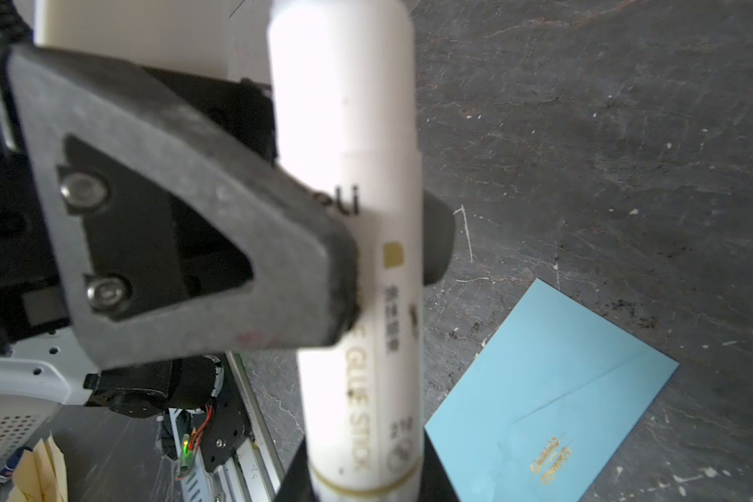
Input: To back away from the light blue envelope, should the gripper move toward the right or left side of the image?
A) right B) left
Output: B
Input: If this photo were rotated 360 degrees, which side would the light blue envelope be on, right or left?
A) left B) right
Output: B
